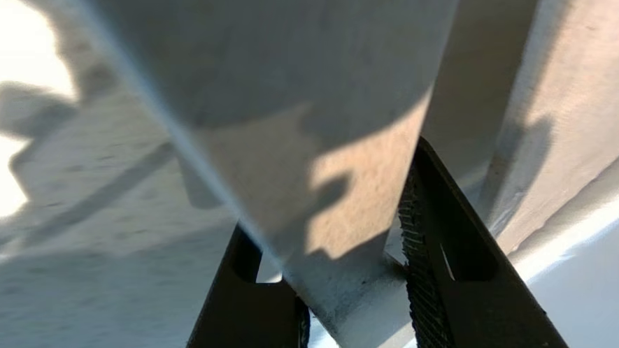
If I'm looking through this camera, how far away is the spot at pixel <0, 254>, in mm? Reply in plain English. The camera is separated from the spot at pixel <0, 254> by 136 mm.
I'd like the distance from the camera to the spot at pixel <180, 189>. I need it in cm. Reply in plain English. The spot at pixel <180, 189> sits 15.3 cm from the camera.
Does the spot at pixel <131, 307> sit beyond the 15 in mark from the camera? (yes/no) No.
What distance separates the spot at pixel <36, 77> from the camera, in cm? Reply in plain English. The spot at pixel <36, 77> sits 11.2 cm from the camera.
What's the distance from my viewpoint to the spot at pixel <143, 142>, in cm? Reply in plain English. From the lens, the spot at pixel <143, 142> is about 13.6 cm away.
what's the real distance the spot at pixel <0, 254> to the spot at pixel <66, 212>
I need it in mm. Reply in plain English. The actual distance between the spot at pixel <0, 254> and the spot at pixel <66, 212> is close to 23 mm.
